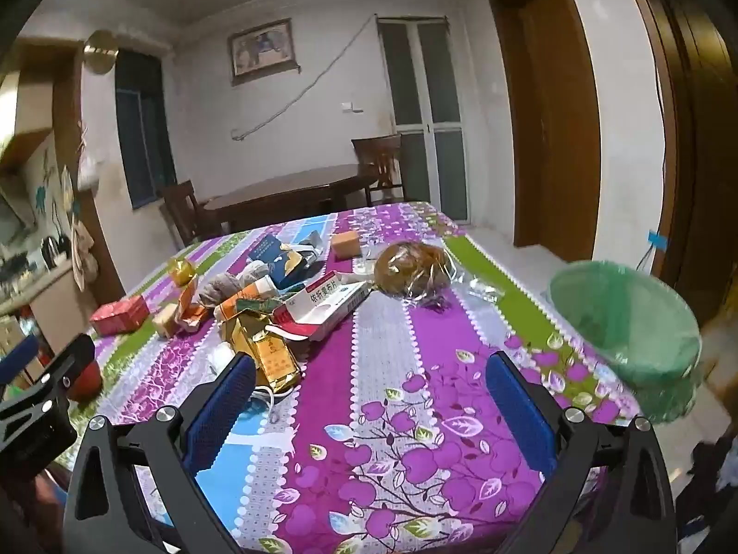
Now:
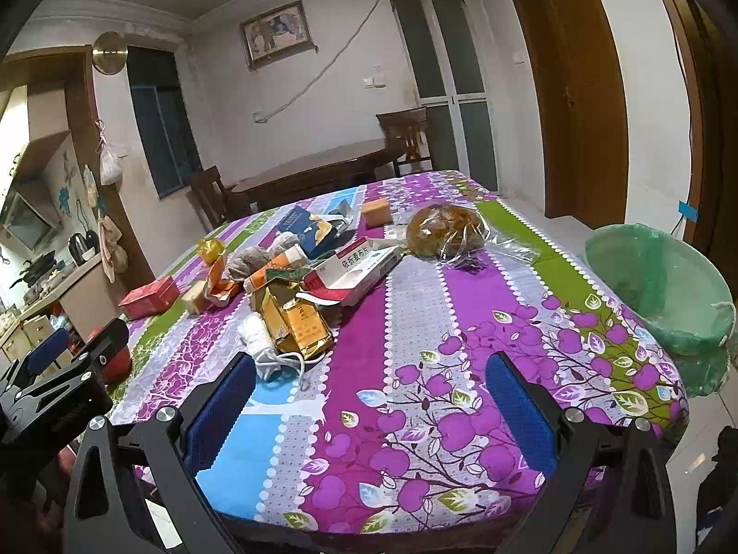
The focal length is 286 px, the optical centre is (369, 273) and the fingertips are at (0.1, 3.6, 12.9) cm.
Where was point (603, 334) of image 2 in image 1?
[564, 372]
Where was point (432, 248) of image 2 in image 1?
[399, 285]
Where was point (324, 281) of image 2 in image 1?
[293, 315]
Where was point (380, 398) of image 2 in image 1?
[347, 433]
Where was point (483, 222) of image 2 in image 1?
[450, 261]
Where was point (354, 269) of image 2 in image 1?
[323, 304]
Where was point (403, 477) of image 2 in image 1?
[370, 506]
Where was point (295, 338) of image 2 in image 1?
[264, 371]
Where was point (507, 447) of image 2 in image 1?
[468, 480]
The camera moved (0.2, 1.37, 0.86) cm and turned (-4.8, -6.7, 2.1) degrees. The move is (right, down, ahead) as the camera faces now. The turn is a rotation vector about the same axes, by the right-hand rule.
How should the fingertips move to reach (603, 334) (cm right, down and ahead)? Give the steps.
Match in image 1: (564, 372)
Lens distortion: too large to triangulate
Estimated depth: about 16.5 cm
Right of the camera: about 18.5 cm
Down from the camera: about 4.8 cm
Offset = (right, down, depth) - fingertips = (18.5, 4.8, 16.5) - (0.1, 3.6, 12.9) = (18.4, 1.2, 3.6) cm
Between the fingers? no
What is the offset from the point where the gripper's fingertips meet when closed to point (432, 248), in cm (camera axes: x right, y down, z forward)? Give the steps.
Match in image 1: (399, 285)
Lens distortion: too large to triangulate
Estimated depth: about 32.7 cm
Right of the camera = (x - centre x) * depth / focal length = (432 - 369) * 32.7 / 286 = 7.2 cm
Down from the camera = (y - centre y) * depth / focal length = (248 - 273) * 32.7 / 286 = -2.9 cm
Offset = (right, down, depth) - fingertips = (7.2, -2.9, 32.7) - (0.1, 3.6, 12.9) = (7.1, -6.5, 19.8) cm
Between the fingers? no
